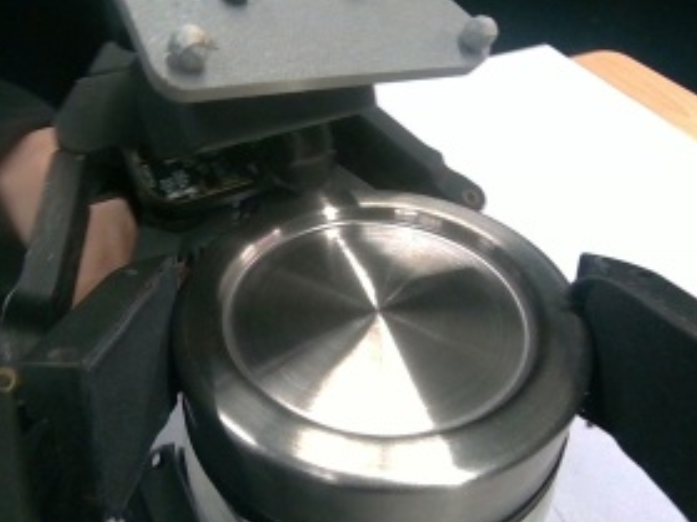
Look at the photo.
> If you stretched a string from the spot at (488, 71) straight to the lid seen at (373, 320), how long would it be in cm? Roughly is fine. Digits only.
53
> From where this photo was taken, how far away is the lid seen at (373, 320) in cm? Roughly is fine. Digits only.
8
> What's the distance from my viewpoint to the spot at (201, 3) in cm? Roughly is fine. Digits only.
8
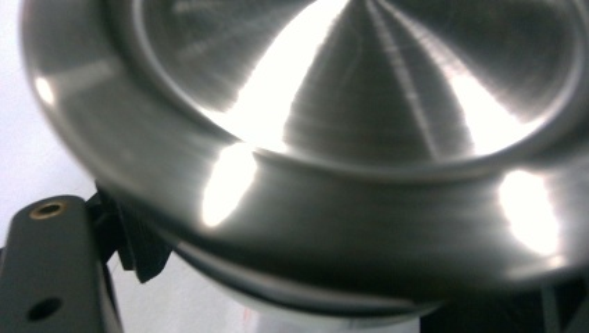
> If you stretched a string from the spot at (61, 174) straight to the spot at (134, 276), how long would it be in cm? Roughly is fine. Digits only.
10
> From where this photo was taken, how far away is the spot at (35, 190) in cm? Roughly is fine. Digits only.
21
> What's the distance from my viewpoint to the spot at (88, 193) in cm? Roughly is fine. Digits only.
22
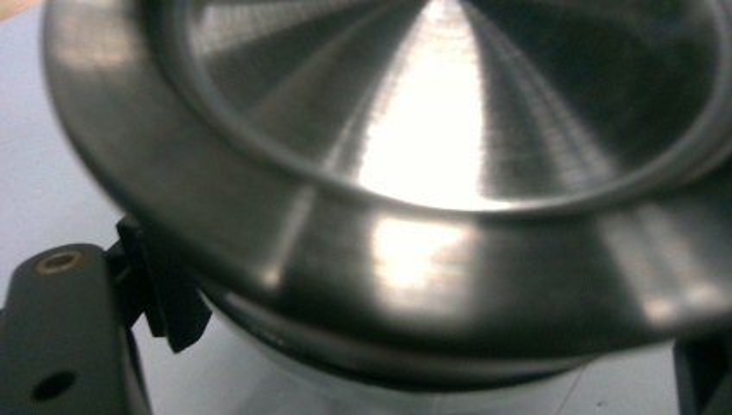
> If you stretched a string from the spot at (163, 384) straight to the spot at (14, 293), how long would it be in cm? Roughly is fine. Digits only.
6
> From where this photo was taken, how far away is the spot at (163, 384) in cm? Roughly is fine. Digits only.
11
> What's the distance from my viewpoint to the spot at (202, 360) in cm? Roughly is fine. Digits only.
12
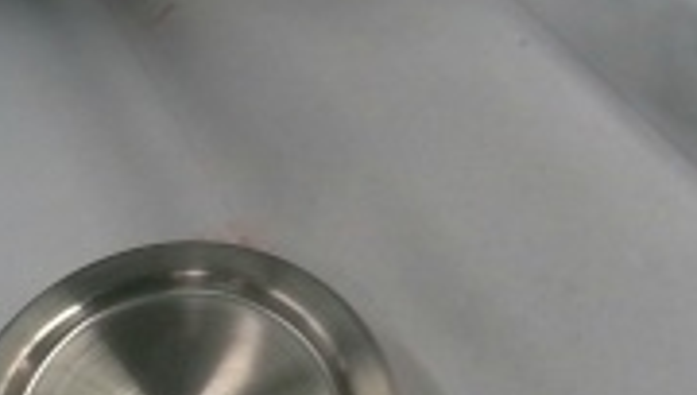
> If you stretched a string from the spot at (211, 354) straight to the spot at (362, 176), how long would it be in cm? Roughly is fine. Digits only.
6
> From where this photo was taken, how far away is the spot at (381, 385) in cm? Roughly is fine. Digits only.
13
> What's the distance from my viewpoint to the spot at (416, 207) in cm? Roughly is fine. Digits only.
18
